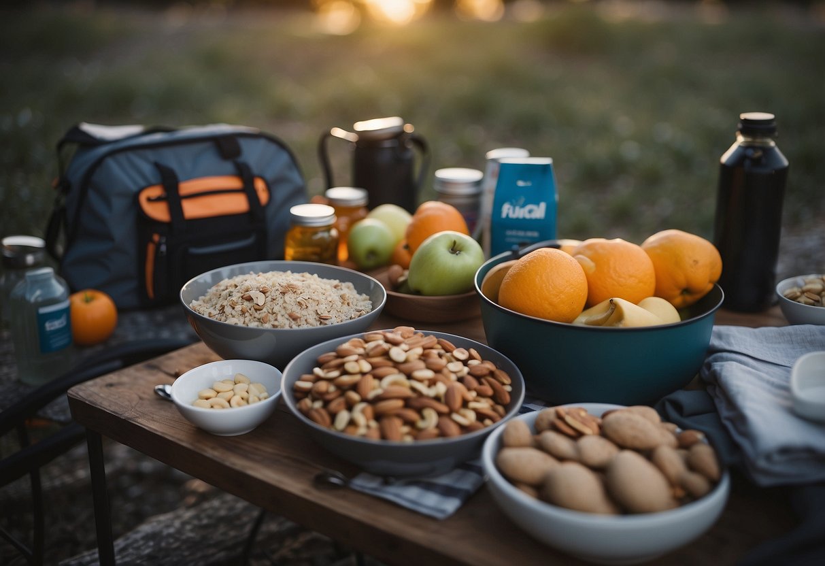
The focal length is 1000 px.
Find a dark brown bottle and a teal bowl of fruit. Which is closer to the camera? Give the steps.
Dark brown bottle: pixel (750, 213), depth ~ 118.1 cm
Teal bowl of fruit: pixel (598, 349), depth ~ 92.8 cm
Comparison: 92.8 < 118.1
Closer to the camera: teal bowl of fruit
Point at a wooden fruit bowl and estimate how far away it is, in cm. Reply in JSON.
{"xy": [428, 303], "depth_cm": 115.9}
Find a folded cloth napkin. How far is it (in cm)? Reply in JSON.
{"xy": [430, 488], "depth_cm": 86.8}
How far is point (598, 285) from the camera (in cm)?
102.8
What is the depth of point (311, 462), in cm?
91.2
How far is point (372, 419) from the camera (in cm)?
86.7
